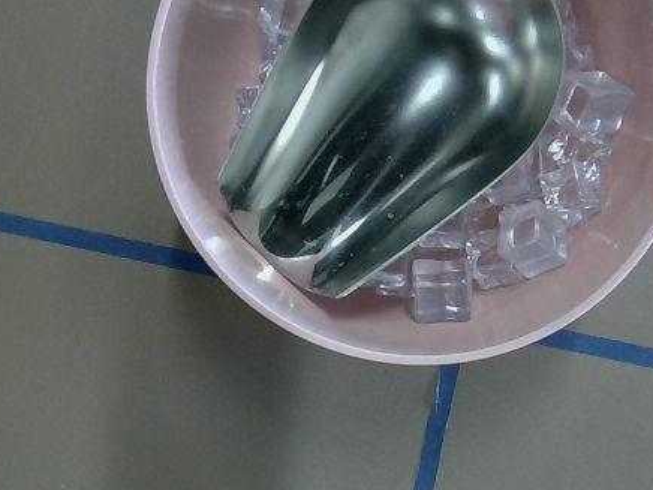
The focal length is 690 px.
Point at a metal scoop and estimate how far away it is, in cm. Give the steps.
Position in the image: (412, 84)
Endpoints: (299, 25), (520, 155)
Size in pixels = sqrt((520 - 299)^2 + (155 - 25)^2) = 256 px
Actual size: about 9.7 cm
Distance = focal length * actual size / size in pixels = 690 * 9.7 / 256 = 26.1 cm
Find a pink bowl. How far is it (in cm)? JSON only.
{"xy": [631, 9], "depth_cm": 27.5}
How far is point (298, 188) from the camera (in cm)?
28.0
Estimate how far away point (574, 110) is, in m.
0.293
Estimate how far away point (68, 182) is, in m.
0.353
